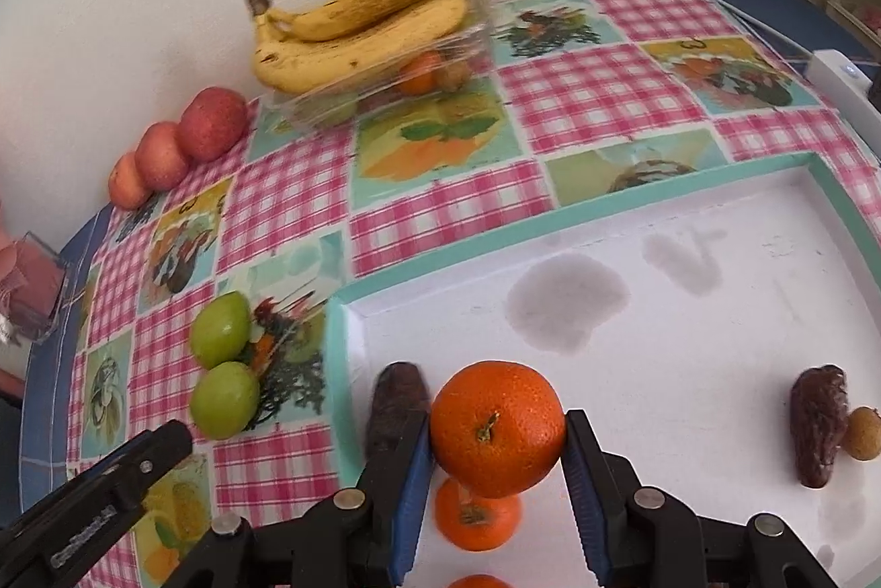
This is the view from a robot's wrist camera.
Query: Tell me: is the tray seen at 672,307 closer to or farther from the camera than the large orange seen at 496,416?
Result: farther
Query: If you use the tray seen at 672,307 as a reference, is the large orange seen at 496,416 on the left or the right in the photo?
Result: left
Query: Hey, quick question: would the large orange seen at 496,416 be narrow enough for the gripper if the fingers open to 20 millimeters? True or false?
Result: False
